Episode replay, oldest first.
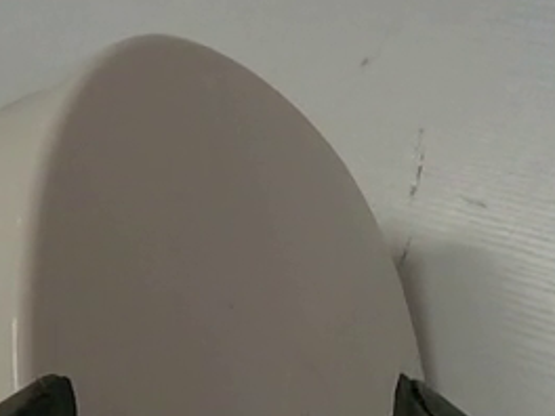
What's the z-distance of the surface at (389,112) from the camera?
roughly 40.8 cm
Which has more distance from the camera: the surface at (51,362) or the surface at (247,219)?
the surface at (247,219)
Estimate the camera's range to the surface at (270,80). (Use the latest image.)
roughly 44.9 cm
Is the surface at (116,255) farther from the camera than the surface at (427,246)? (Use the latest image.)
no
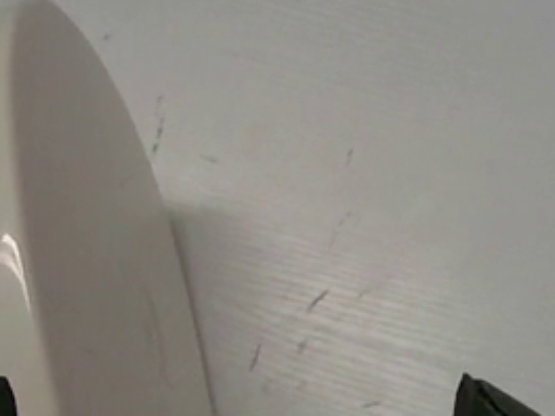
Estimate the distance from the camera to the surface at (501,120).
roughly 44.1 cm
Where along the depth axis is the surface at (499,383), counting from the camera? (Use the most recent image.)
roughly 40.3 cm
